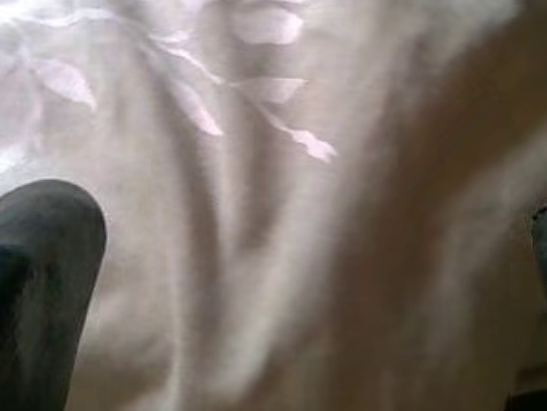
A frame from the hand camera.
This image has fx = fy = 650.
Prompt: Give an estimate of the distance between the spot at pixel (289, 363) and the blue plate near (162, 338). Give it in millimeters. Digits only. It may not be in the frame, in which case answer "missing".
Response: missing

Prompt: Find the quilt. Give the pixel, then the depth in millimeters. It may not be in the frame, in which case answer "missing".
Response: (241, 89), 164 mm

